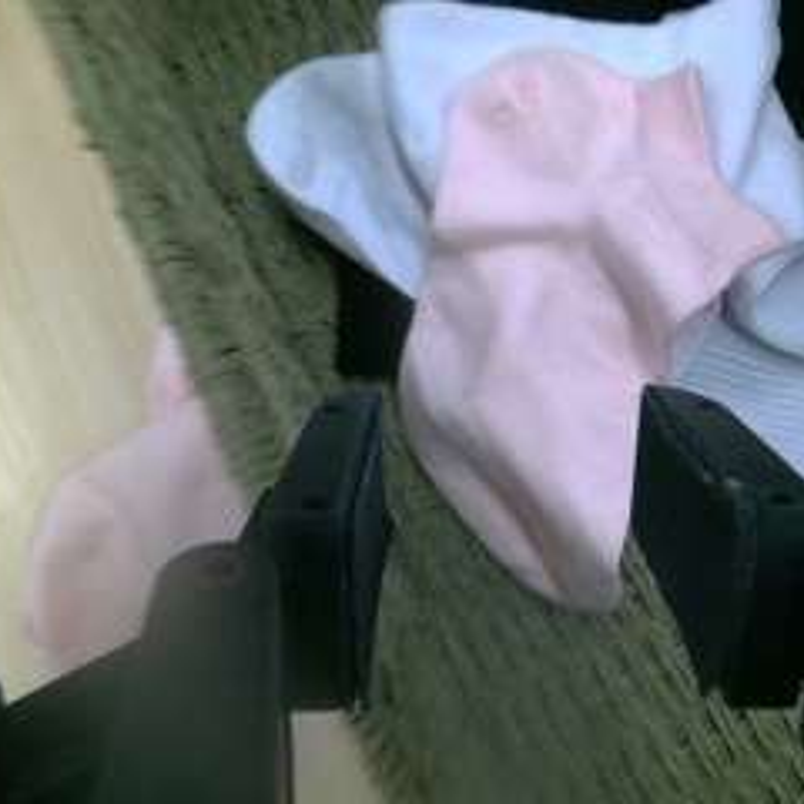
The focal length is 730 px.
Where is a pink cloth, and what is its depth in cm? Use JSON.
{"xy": [149, 500], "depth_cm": 22.6}
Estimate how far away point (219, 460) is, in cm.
22.4
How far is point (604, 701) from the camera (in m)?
0.224
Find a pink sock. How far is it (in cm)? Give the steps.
Position in the image: (597, 236)
Endpoints: (460, 515), (661, 80)
Span in pixels = sqrt((661 - 460)**2 + (515 - 80)**2) = 479 px
Real span ~ 14.1 cm
Distance from the camera = focal length * real span / span in pixels = 730 * 14.1 / 479 = 21.5 cm
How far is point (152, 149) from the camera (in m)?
0.157
